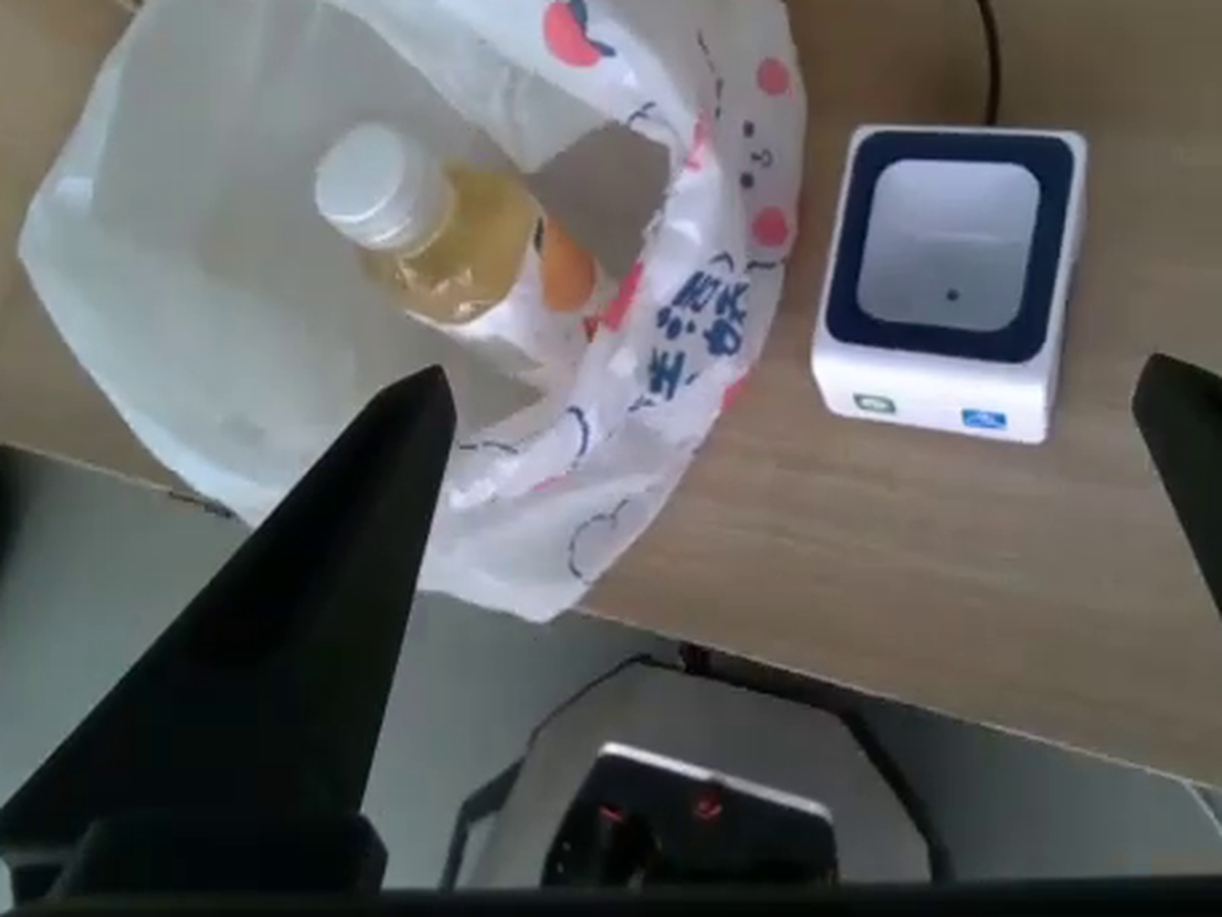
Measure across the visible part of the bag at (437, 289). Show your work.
Real size ≈ 29.8 cm
Opposite edges: (38, 289), (779, 289)
Size in pixels = 779 - 38 = 741 px
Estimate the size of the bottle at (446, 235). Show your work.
Real size ≈ 11.3 cm
Opposite edges: (322, 159), (582, 318)
Size in pixels = √((582 - 322)² + (318 - 159)²) = 305 px
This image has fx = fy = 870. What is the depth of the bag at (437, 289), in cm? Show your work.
Distance = focal length · real size / size in pixels = 870 · 29.8 / 741 = 35.0 cm
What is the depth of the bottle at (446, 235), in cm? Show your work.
Distance = focal length · real size / size in pixels = 870 · 11.3 / 305 = 32.2 cm
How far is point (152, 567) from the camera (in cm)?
146.0
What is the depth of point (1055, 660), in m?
0.342
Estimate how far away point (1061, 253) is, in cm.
32.0
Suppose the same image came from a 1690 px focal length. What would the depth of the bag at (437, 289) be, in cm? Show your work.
Distance = focal length · real size / size in pixels = 1690 · 29.8 / 741 = 68.0 cm
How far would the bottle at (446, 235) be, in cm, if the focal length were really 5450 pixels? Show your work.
Distance = focal length · real size / size in pixels = 5450 · 11.3 / 305 = 201.9 cm
